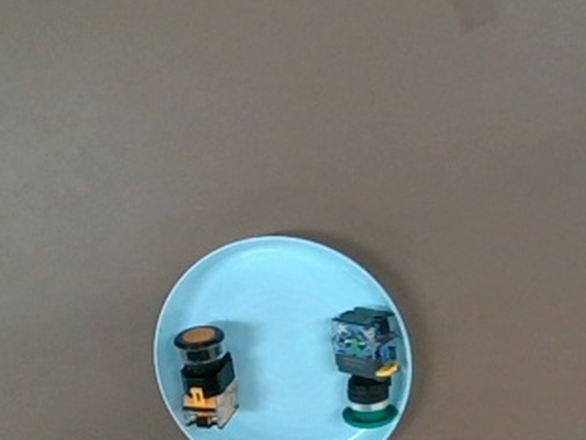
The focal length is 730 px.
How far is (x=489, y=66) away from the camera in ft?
1.554

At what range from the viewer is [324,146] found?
0.502m

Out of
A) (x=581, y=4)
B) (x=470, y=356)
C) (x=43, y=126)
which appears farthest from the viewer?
(x=43, y=126)

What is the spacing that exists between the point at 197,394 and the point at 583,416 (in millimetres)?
276

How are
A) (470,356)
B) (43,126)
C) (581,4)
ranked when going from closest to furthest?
(581,4)
(470,356)
(43,126)

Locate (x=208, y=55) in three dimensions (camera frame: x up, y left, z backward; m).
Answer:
(0.108, 0.055, -0.510)

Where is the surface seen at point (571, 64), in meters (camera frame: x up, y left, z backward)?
(0.099, -0.179, -0.463)

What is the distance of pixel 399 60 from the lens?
48.5 centimetres

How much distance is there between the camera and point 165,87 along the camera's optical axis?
51.9 centimetres

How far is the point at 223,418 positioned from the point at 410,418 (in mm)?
136

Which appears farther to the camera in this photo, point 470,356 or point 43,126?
point 43,126

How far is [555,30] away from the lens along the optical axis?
46.2 cm

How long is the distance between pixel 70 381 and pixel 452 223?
1.035 feet

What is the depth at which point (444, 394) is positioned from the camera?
51.0 cm

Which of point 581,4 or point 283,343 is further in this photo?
point 283,343

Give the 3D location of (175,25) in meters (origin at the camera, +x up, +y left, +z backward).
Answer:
(0.127, 0.077, -0.511)

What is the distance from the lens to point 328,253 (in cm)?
50.0

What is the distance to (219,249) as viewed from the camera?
0.507m

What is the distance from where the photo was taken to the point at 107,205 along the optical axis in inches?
21.25

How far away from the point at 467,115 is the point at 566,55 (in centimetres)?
7.2

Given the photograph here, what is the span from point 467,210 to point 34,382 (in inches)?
14.02

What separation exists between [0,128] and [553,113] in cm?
38.3

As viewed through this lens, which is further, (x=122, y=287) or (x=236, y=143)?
(x=122, y=287)
